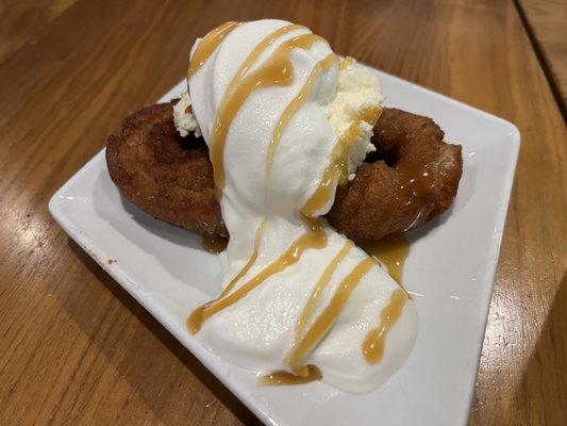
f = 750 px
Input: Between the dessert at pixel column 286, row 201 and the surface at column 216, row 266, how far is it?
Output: They're about 5 cm apart.
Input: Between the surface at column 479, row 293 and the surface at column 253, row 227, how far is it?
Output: They're about 10 cm apart.
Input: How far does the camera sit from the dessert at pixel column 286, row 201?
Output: About 31 cm from the camera.
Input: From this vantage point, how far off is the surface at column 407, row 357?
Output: Estimated at 29 cm.
